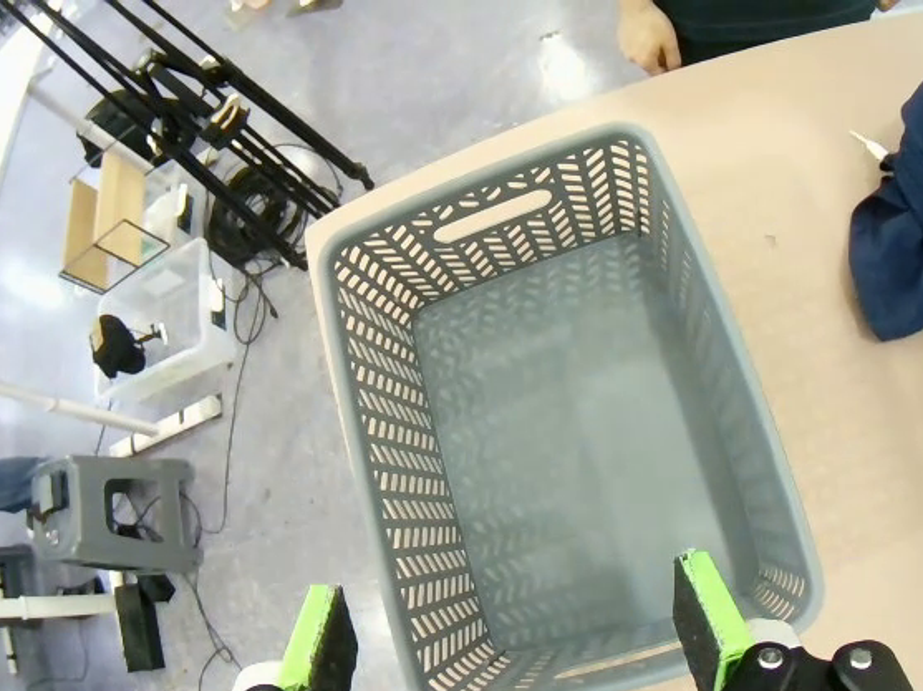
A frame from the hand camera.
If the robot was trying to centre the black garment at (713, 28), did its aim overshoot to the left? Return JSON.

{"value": "yes"}

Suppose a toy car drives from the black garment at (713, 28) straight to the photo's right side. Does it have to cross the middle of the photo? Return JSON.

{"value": "no"}

